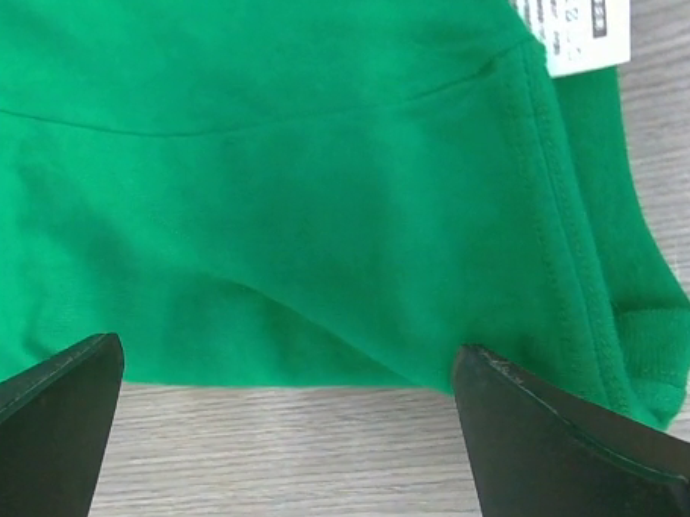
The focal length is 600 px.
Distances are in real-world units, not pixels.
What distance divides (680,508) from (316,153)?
0.435ft

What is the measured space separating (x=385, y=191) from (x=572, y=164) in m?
0.049

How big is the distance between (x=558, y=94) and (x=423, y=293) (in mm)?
64

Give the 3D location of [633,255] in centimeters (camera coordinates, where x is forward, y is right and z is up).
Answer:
(16.5, 7.6, 0.1)

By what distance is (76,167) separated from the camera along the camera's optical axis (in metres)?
0.192

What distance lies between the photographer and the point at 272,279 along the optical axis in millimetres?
181

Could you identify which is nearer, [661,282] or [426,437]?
[661,282]

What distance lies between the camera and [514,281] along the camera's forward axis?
6.37 inches

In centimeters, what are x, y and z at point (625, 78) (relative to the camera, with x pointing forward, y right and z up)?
(17.2, 7.7, 4.9)

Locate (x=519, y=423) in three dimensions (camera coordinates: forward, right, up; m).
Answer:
(0.108, 0.031, -0.030)

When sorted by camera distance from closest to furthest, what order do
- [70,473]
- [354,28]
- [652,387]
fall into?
[70,473], [652,387], [354,28]

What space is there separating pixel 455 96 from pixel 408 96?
1.3 cm

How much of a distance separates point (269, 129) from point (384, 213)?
43 millimetres

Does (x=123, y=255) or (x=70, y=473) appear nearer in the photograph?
(x=70, y=473)

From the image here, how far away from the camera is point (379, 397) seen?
19.1cm

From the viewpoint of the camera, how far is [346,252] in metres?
0.176

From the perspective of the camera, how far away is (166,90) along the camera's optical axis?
18.4cm

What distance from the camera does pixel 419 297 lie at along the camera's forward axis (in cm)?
17.2

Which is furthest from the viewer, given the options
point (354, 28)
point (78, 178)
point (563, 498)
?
point (78, 178)

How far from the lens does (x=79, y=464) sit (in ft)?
0.382

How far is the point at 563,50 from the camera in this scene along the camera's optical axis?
15.8 cm

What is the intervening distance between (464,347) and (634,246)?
0.186 ft
